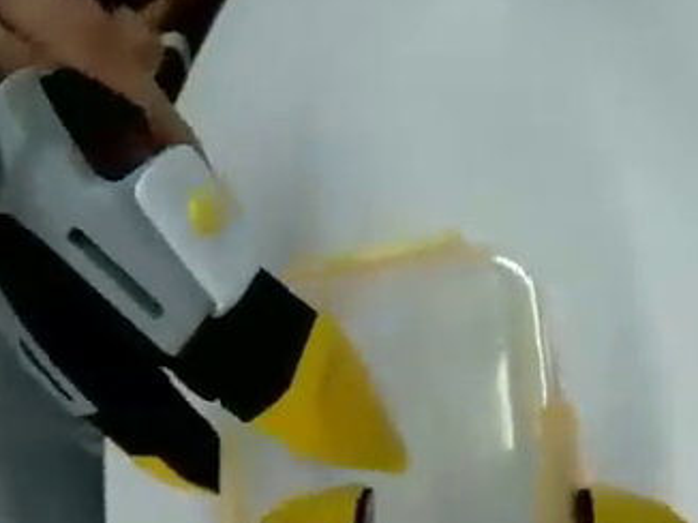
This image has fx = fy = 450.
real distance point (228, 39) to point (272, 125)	7.4 inches
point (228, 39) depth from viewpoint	17.3 inches
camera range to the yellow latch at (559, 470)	6.5 inches
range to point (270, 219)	11.4 inches
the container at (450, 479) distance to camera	7.2 inches
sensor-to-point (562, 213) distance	8.4 inches
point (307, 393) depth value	3.5 inches
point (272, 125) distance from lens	13.1 inches
